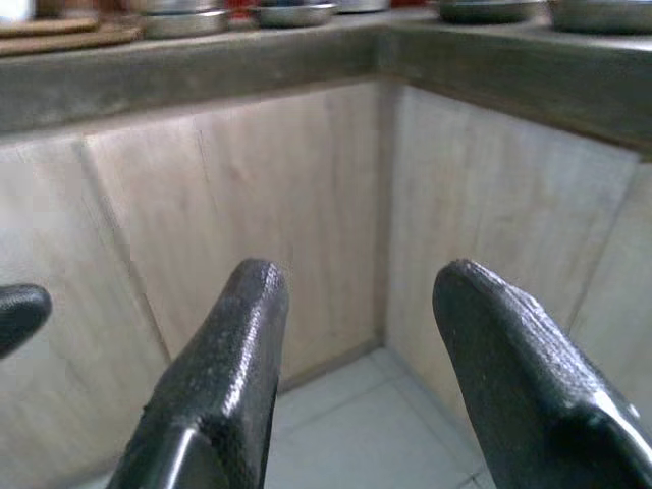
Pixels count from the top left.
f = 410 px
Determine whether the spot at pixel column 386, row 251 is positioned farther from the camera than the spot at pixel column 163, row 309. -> yes
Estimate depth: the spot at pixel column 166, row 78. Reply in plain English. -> The camera is 567 millimeters from the spot at pixel column 166, row 78.
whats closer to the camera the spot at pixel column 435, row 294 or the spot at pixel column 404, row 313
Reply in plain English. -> Closer: the spot at pixel column 435, row 294
